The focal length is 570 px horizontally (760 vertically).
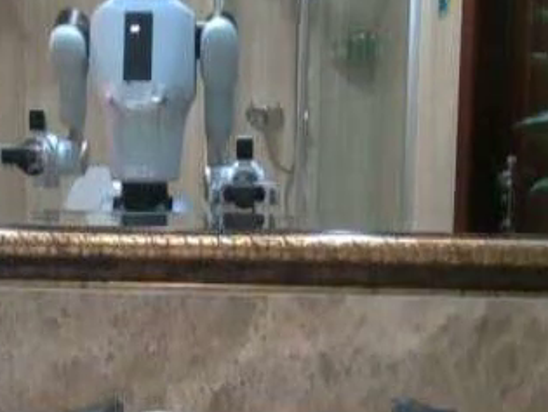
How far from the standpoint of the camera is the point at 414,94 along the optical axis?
7.768 feet

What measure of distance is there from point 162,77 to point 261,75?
171.6cm

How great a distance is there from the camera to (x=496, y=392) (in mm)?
705

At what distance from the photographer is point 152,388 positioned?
68.0 centimetres

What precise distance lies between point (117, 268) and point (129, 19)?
0.912 metres

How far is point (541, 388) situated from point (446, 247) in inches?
7.31

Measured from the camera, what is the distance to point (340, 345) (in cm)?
68.9

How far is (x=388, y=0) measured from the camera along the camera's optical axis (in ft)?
8.312

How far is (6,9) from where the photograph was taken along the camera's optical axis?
2828 millimetres

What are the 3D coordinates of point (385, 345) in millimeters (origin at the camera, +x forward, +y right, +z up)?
(693, 134, -127)

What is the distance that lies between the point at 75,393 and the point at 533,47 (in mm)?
1497

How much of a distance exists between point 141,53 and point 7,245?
0.875m

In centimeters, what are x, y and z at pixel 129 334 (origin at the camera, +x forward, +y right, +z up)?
(67.5, -17.9, -11.8)

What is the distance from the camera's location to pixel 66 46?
145.9 centimetres

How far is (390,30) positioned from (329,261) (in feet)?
6.561

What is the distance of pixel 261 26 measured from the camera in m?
3.093

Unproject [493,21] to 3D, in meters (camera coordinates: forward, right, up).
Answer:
(1.828, 0.682, 0.434)

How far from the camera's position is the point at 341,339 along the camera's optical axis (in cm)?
68.9
